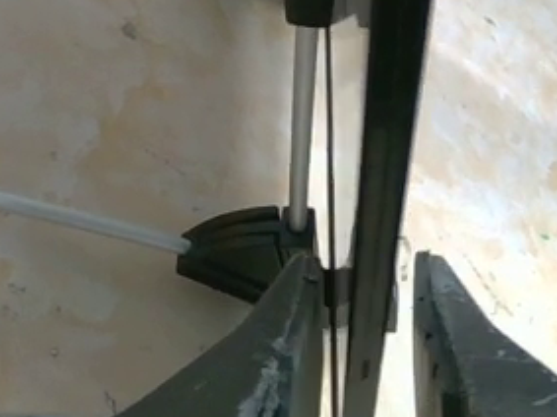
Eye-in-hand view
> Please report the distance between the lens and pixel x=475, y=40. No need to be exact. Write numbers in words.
forty-five centimetres
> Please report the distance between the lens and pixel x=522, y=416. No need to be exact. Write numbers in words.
eight centimetres
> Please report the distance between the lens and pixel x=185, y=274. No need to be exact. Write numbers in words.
twenty-six centimetres
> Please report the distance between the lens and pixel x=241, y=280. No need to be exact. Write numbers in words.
twenty-six centimetres
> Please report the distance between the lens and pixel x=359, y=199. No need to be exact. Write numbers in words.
ten centimetres
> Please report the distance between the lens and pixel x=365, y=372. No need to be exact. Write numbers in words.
thirteen centimetres
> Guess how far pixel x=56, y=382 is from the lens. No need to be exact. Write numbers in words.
twenty-two centimetres
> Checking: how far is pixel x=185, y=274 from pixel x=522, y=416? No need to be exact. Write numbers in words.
nineteen centimetres
